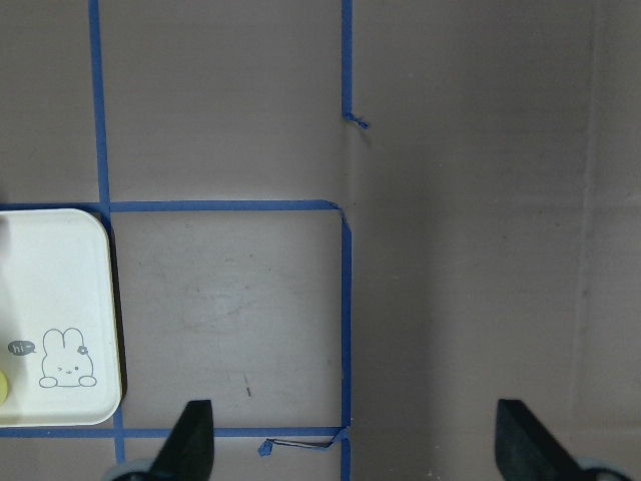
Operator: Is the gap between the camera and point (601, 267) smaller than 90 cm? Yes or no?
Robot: Yes.
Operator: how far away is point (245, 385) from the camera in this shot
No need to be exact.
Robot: 49 cm.
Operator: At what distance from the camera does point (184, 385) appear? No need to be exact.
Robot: 49 cm.
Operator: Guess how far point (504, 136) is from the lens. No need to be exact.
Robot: 46 cm.
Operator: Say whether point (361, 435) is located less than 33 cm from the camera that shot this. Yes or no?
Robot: No.
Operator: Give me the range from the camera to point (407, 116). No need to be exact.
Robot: 45 cm.
